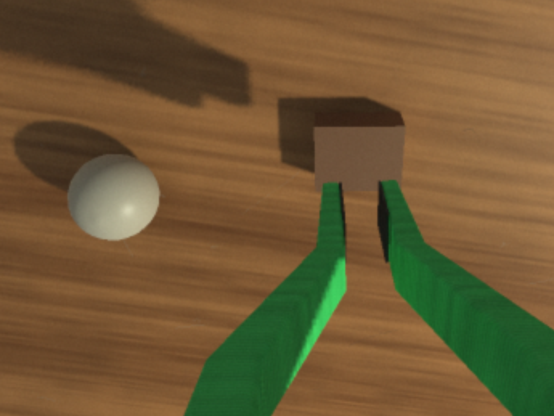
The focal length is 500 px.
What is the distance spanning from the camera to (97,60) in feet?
0.534

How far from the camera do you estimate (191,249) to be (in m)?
0.202

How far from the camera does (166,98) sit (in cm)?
16.8

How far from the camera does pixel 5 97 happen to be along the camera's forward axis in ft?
0.567

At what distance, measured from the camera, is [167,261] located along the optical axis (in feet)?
0.678

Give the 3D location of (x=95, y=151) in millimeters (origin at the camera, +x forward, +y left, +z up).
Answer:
(182, 65, 21)

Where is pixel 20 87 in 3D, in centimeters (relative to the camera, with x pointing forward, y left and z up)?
(17.0, 8.6, 4.1)

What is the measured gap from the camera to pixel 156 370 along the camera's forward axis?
0.242 meters

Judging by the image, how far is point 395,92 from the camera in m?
0.160

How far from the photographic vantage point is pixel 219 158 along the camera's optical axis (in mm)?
179
